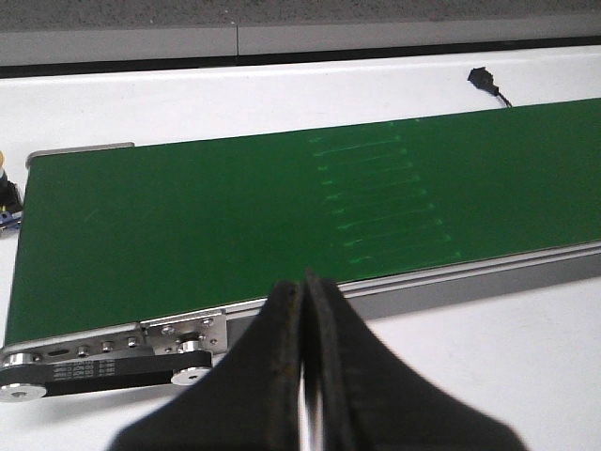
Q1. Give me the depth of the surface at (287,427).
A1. 6.3 centimeters.

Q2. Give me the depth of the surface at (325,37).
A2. 55.3 centimeters.

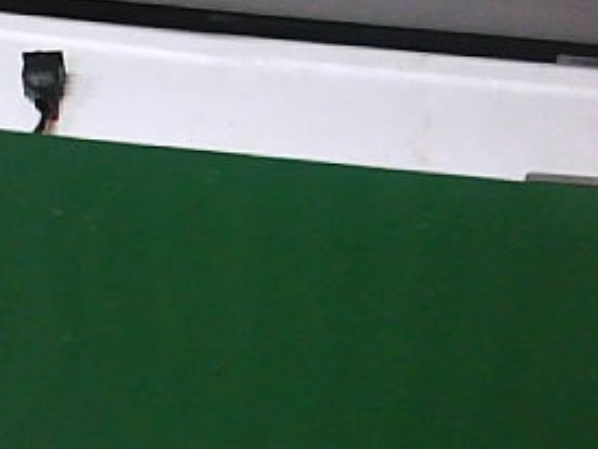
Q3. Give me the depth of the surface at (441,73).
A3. 56.4 centimeters.

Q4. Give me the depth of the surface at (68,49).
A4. 57.1 centimeters.

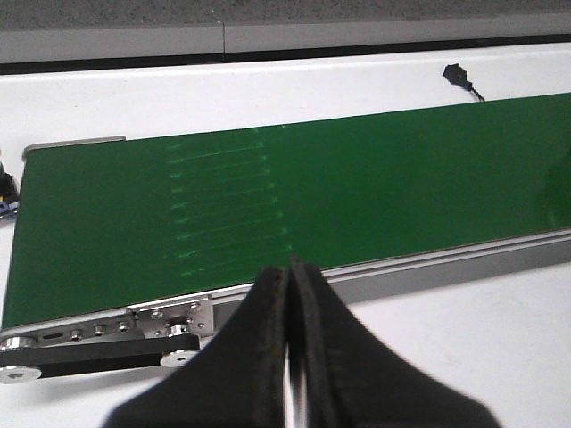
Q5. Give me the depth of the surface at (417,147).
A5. 39.2 centimeters.

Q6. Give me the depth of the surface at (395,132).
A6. 40.2 centimeters.

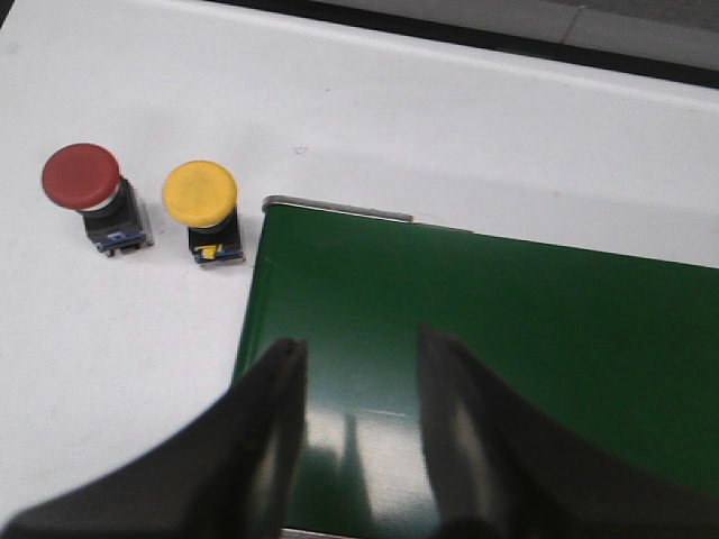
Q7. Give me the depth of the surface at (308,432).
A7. 25.4 centimeters.

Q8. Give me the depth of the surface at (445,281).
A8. 28.6 centimeters.

